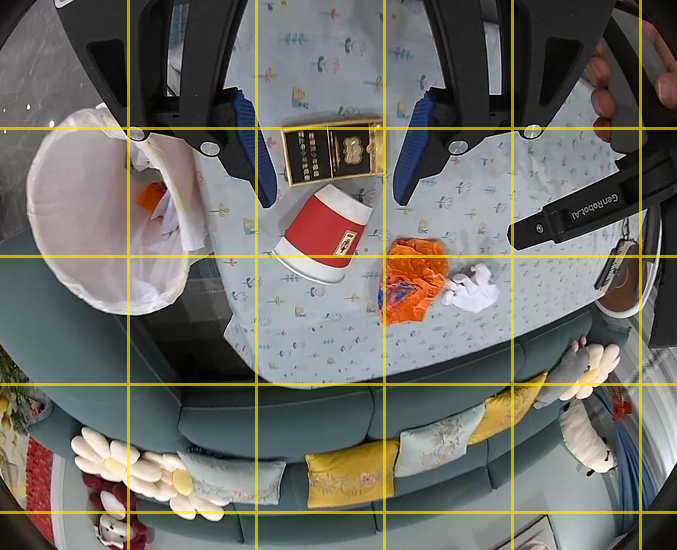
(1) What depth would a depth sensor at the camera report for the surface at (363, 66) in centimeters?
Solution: The distance from the camera to the surface at (363, 66) is 17.8 centimetres.
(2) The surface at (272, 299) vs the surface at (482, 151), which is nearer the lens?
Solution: The surface at (272, 299) and the surface at (482, 151) differ in depth, and the closer of them is the surface at (482, 151).
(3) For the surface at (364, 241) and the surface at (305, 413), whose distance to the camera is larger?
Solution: As for the surface at (364, 241) and the surface at (305, 413), the farther away is the surface at (305, 413).
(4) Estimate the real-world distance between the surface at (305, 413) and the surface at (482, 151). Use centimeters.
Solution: Between the surface at (305, 413) and the surface at (482, 151), the distance is 83.9 centimetres.
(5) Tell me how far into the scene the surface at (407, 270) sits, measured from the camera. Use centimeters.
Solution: In this image, the depth of the surface at (407, 270) is roughly 30.7 centimetres.
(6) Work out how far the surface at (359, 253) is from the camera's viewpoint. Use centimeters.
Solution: Judging by eye, the surface at (359, 253) is 30.5 centimetres from the camera.
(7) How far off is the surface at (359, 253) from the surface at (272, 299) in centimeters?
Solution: Measured in 3D, the distance from the surface at (272, 299) to the surface at (359, 253) is 12.0 centimetres.
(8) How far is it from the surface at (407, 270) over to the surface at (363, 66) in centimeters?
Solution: The 3D distance between the surface at (407, 270) and the surface at (363, 66) comes to 22.5 centimetres.
